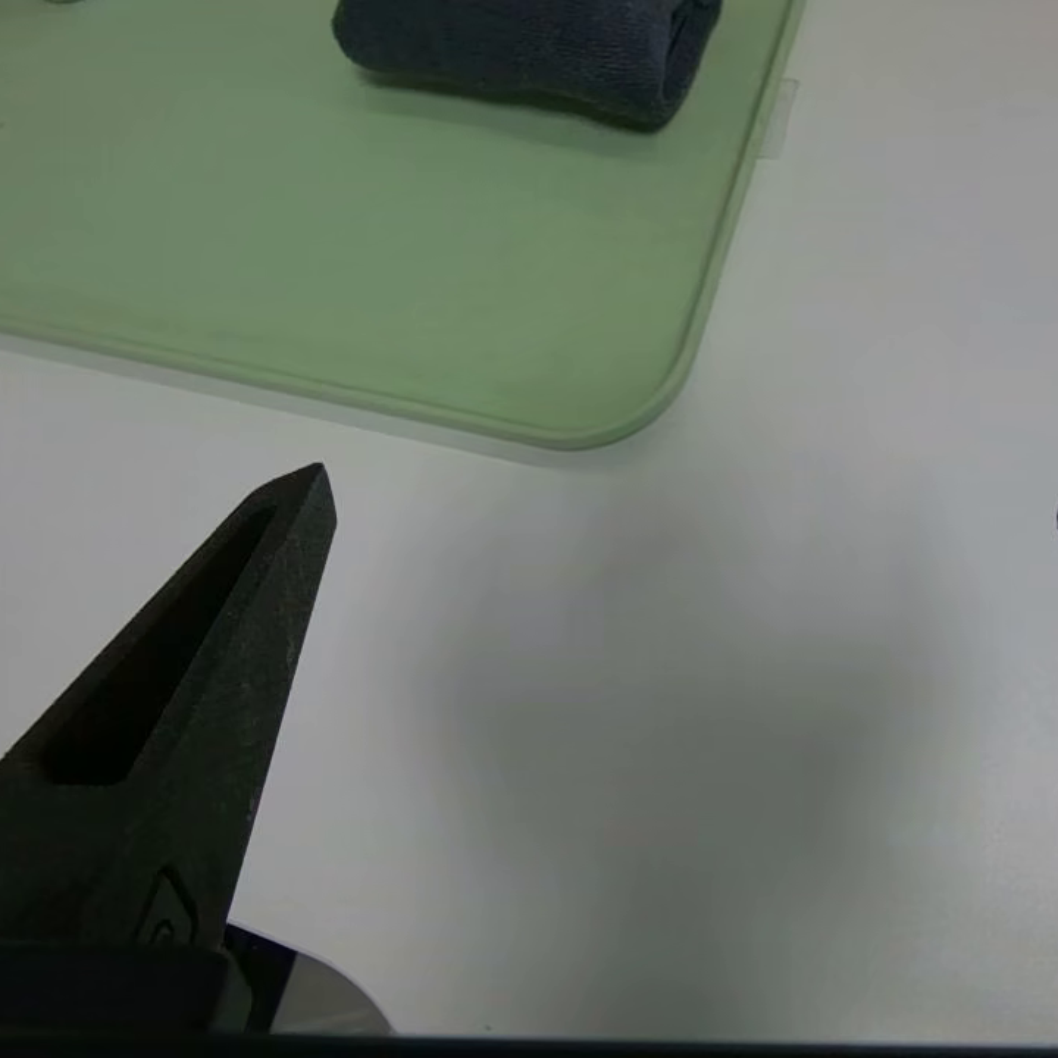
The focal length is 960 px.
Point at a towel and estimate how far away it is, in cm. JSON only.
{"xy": [600, 53], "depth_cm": 27.1}
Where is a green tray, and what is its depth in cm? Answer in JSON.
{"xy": [124, 178], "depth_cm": 33.6}
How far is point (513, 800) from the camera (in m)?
0.241
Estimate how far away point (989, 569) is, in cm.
23.7
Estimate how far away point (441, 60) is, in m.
0.296
